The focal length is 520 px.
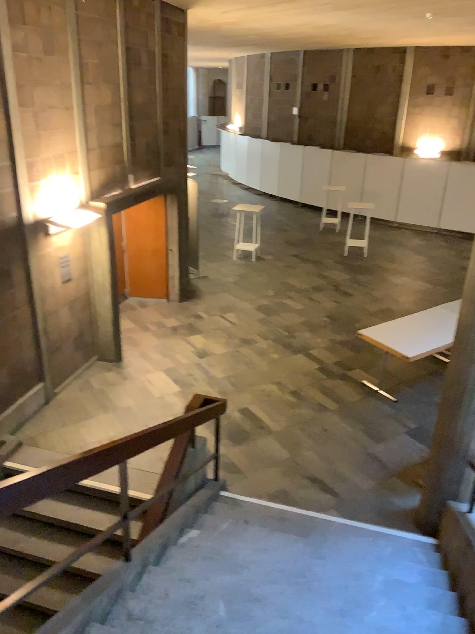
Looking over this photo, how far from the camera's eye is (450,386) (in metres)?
4.23

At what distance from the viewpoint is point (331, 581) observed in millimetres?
3346

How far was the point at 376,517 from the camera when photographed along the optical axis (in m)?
4.83

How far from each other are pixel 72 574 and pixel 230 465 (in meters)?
2.33

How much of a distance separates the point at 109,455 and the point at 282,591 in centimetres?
139

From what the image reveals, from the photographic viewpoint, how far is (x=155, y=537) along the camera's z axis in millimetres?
3504

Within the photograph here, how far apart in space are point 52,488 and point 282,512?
2.80 metres

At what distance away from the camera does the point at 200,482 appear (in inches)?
182

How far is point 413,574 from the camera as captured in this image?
361 centimetres

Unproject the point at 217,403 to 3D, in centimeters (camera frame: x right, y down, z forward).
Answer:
(-15, 75, 418)

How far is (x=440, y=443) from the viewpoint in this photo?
4.34 meters

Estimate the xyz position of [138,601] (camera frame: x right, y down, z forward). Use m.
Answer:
(-0.51, 1.52, 2.73)

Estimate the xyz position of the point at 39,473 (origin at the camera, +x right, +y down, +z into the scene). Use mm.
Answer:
(-784, 648, 2082)

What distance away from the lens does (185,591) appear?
290cm

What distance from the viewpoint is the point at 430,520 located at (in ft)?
14.7
